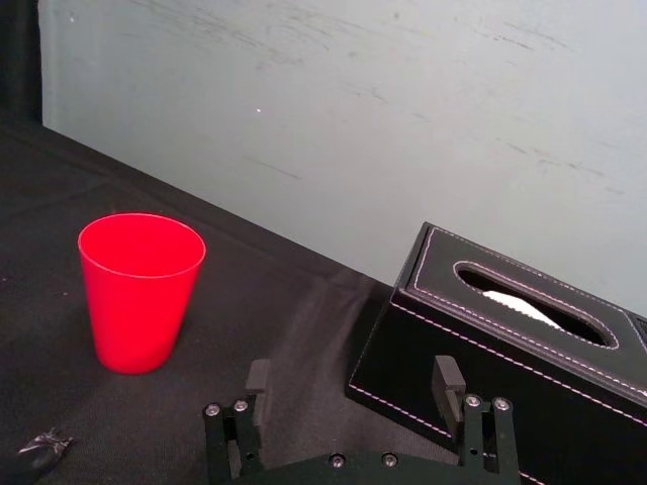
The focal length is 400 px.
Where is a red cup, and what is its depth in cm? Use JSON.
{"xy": [143, 260], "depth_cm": 25.9}
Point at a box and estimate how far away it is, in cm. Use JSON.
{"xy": [571, 374], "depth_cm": 21.5}
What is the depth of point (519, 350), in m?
0.219
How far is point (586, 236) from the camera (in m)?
0.610
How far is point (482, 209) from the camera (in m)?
0.640
